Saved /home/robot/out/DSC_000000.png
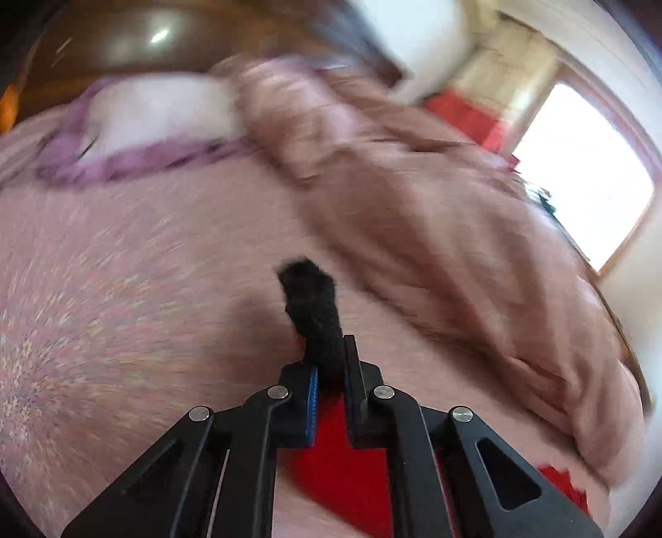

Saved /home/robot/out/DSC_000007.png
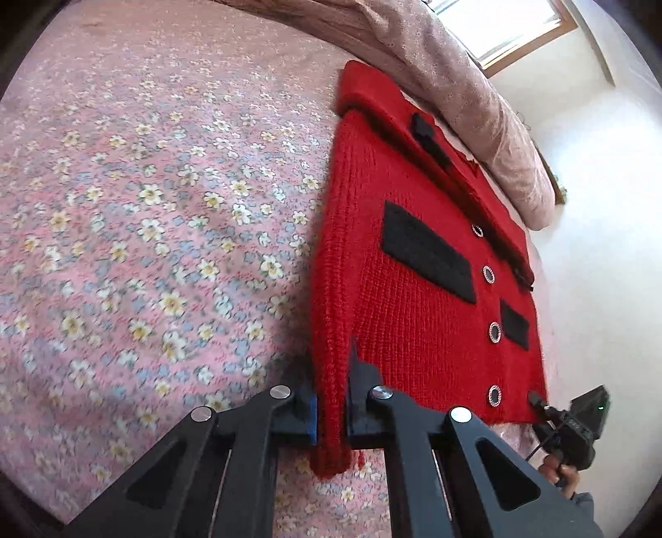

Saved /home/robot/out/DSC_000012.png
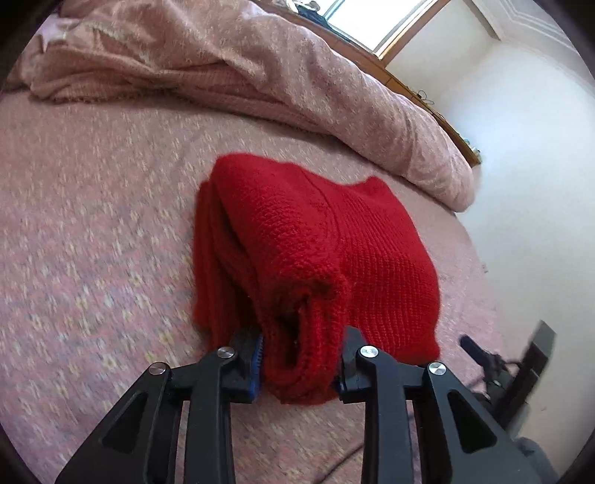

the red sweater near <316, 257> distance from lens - 9 centimeters
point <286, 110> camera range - 32 centimeters
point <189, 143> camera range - 24 centimeters
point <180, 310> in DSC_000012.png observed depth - 15 centimeters
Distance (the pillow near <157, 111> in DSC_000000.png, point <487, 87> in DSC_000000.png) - 240 centimeters
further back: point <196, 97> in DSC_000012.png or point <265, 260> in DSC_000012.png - Point <196, 97> in DSC_000012.png
